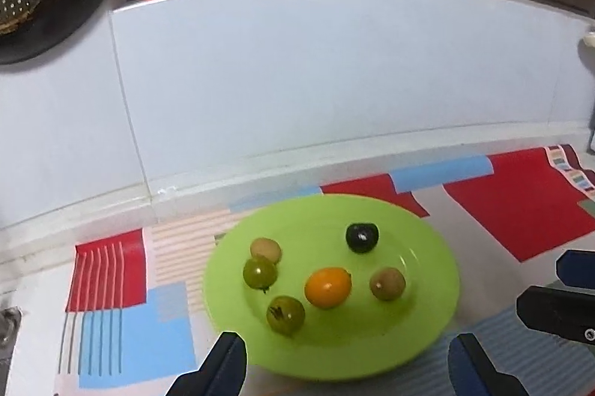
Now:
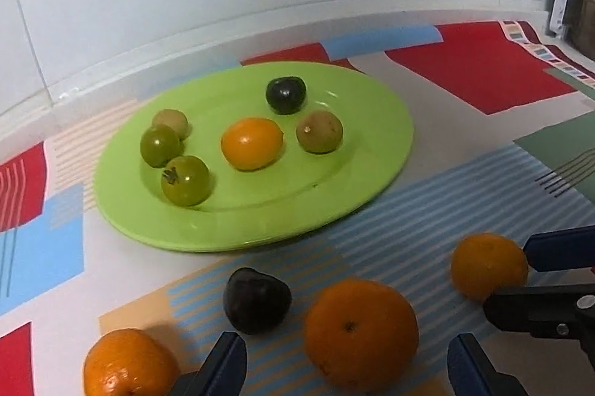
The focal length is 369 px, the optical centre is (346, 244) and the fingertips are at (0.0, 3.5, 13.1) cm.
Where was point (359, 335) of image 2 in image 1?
out of view
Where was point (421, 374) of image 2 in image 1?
out of view
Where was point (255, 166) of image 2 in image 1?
[337, 308]
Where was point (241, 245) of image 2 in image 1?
[329, 378]
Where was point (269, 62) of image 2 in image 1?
[346, 194]
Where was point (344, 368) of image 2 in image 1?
out of view
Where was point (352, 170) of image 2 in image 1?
[411, 318]
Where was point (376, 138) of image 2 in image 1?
[431, 288]
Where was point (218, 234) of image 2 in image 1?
[311, 365]
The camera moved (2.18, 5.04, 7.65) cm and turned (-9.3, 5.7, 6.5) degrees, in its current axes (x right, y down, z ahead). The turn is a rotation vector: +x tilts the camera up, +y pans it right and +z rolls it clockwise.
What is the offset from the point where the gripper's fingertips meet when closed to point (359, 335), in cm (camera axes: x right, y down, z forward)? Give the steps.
Match in image 1: out of view, so can't triangulate
Depth by eye ≈ 11.6 cm
Right of the camera = (x - centre x) * depth / focal length = (359 - 346) * 11.6 / 369 = 0.4 cm
Down from the camera = (y - centre y) * depth / focal length = (335 - 244) * 11.6 / 369 = 2.9 cm
From the fingertips = (right, down, depth) - fingertips = (0.4, 2.9, 11.6) - (0.0, 3.5, 13.1) = (0.4, -0.6, -1.5) cm
Between the fingers? yes
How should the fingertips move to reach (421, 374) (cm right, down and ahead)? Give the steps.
Match in image 1: out of view, so can't triangulate
Depth by eye ≈ 13.8 cm
Right of the camera ≈ 2.9 cm
Down from the camera ≈ 5.2 cm
From the fingertips = (right, down, depth) - fingertips = (2.9, 5.2, 13.8) - (0.0, 3.5, 13.1) = (2.9, 1.7, 0.7) cm
Between the fingers? maybe
